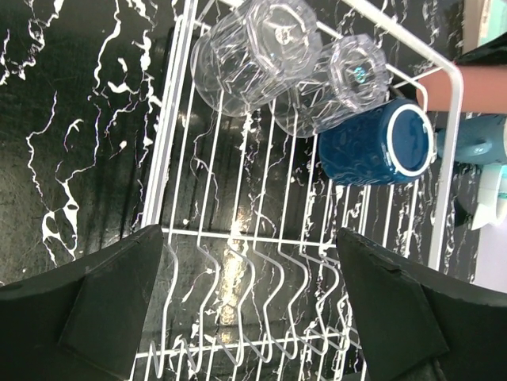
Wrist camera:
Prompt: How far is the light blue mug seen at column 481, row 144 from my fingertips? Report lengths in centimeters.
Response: About 44.0 centimeters from the light blue mug seen at column 481, row 144.

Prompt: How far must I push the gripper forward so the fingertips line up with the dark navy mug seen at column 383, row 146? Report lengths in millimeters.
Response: It's 136 millimeters.

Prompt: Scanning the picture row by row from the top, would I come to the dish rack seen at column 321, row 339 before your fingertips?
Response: No.

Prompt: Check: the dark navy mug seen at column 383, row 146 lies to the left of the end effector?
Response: no

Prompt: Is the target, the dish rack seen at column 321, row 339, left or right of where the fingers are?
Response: Right, I think.

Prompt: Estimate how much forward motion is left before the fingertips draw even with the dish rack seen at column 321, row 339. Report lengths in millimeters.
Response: Close to 34 millimeters.

